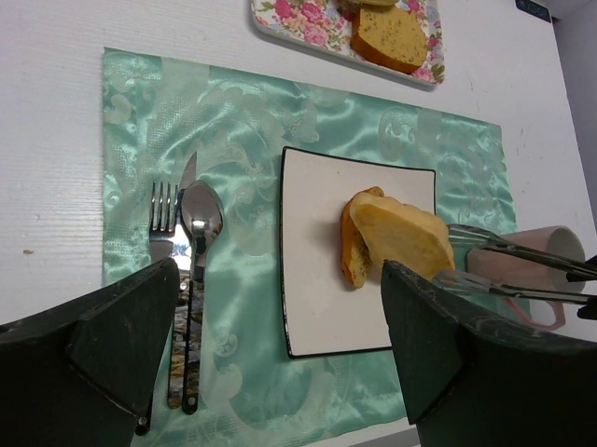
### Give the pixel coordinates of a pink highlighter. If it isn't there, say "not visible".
not visible

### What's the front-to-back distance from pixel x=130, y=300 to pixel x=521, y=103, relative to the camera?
approximately 52.3 centimetres

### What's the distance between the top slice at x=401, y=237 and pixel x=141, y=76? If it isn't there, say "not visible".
approximately 29.2 centimetres

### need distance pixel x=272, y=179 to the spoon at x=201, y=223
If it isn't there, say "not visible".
approximately 9.2 centimetres

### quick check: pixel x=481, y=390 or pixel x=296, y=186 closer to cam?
pixel x=481, y=390

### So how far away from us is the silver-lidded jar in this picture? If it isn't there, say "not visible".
not visible

